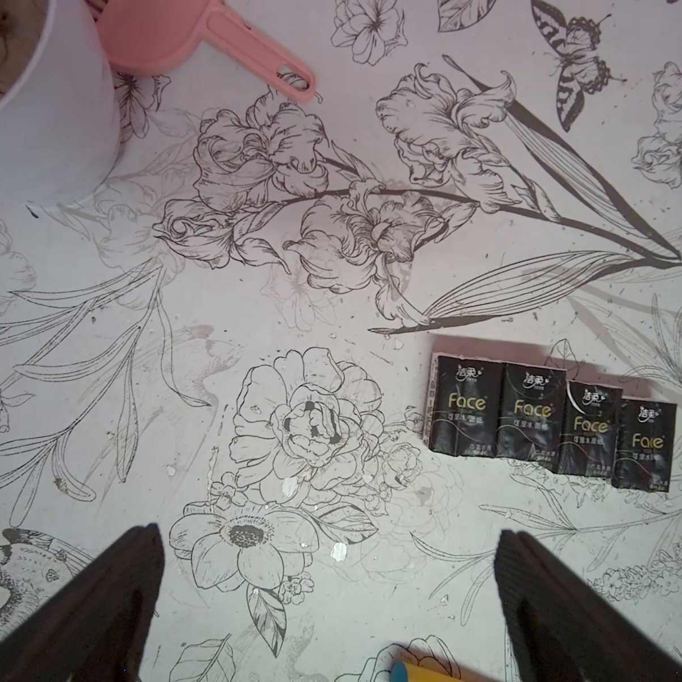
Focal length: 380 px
Is the round white plant pot @ x=37, y=150 inside 0.1 m of the manipulator's finger tips? Answer in JSON. -> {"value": false}
Sideways and up-down adjustment to point the claw at the pink scoop @ x=150, y=32 (m)? Answer in JSON. Use signs: + is right and down. -> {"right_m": -0.117, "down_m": -0.139}
Left of the end effector or right of it, where's the black packet @ x=643, y=448? Answer in JSON. -> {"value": "right"}
